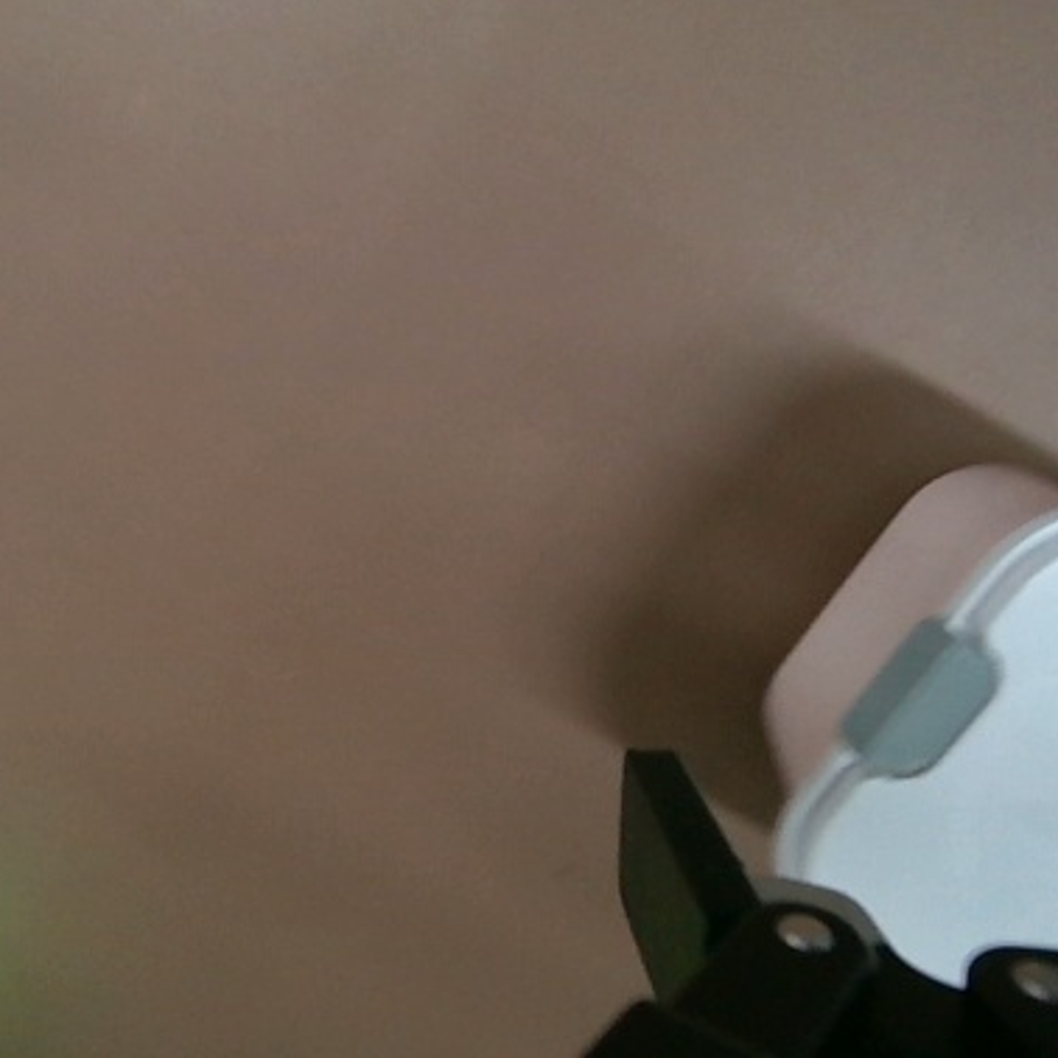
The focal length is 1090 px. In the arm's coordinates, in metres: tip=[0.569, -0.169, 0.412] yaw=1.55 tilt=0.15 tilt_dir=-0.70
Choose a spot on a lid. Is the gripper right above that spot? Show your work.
Lid: at (1042, 776)
Where the gripper would land: (427, 352)
Offset right in the picture ~ 0.254 m
Offset up in the picture ~ -0.148 m
Picture right, in the arm's axes = (cos(yaw), sin(yaw)) = (cos(1.55), sin(1.55)) = (0.021, 1.000)
Picture up, in the arm's axes = (-sin(yaw), cos(yaw)) = (-1.000, 0.021)
Move = offset right * picture right + offset up * picture up = 0.254 * (0.021, 1.000) + (-0.148) * (-1.000, 0.021) = (0.153, 0.251) m
Goal = tip + move = (0.569, -0.169) + (0.153, 0.251) = (0.722, 0.082) m
Length of the move = sqrt(0.153**2 + 0.251**2) = 0.294 m
Lined up (within 0.02 m)? 0.294 >= 0.02, so no
